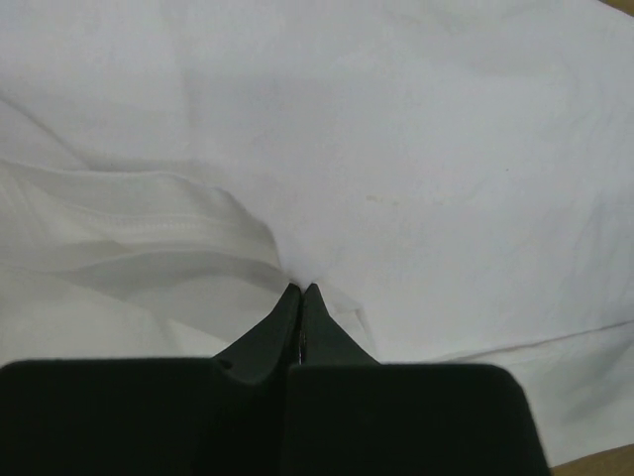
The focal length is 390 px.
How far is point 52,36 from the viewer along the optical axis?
0.474ft

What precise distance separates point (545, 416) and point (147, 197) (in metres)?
0.358

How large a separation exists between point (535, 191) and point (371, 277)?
131 millimetres

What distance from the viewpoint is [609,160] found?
0.280 metres

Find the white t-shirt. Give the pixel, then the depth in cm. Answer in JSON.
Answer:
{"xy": [416, 169], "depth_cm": 22.0}

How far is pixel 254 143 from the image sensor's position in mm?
182

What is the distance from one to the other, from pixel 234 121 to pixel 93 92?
57 mm

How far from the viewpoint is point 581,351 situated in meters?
0.328

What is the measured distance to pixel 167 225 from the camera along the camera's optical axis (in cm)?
17.7

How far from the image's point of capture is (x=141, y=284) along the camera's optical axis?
17.9 cm

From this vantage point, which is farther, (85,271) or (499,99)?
(499,99)

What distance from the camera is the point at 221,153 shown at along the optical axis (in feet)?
0.584

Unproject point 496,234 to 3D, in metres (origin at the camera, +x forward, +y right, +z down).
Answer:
(0.256, 0.117, -0.005)

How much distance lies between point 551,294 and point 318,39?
0.815ft

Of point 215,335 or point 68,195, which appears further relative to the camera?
point 215,335

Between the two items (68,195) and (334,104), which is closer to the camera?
(68,195)

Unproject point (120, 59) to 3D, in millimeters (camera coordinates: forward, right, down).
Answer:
(154, -80, -73)

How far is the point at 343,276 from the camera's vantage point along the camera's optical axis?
21.9 centimetres
